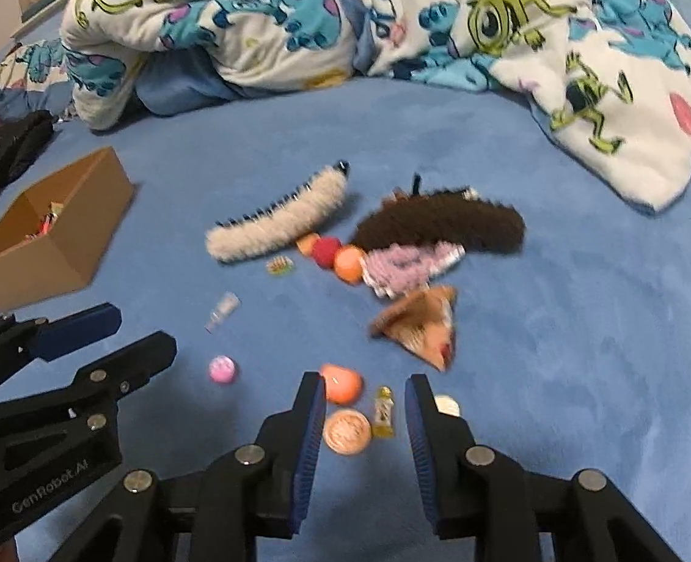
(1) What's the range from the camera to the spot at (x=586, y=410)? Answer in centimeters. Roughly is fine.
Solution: 17
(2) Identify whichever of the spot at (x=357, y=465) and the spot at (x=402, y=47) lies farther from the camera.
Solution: spot at (x=402, y=47)
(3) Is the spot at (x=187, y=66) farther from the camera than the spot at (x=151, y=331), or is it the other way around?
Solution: spot at (x=187, y=66)
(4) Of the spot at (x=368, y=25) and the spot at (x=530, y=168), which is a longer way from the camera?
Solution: spot at (x=368, y=25)
